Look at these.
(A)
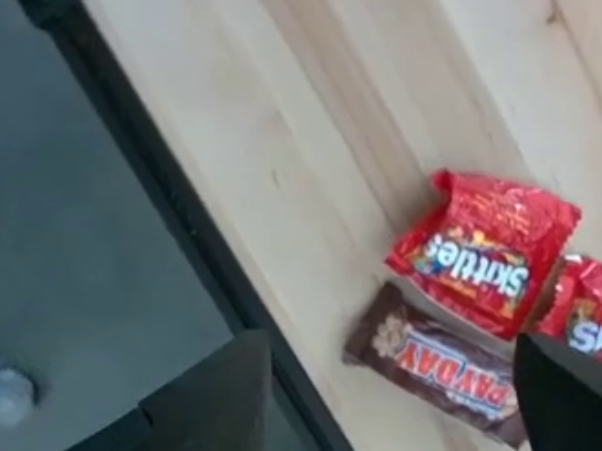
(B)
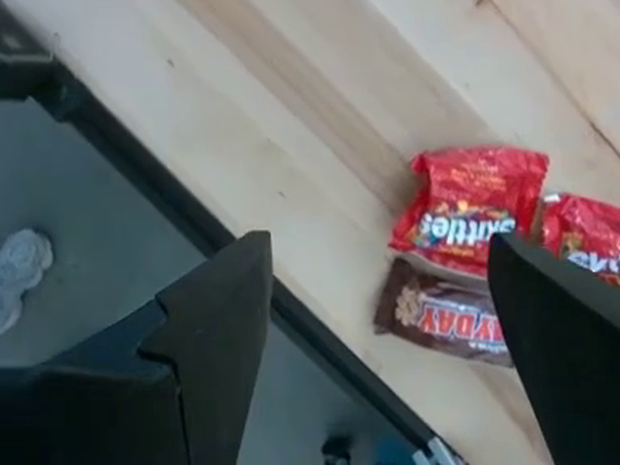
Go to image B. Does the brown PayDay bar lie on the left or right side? Right
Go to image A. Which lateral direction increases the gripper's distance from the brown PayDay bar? Left
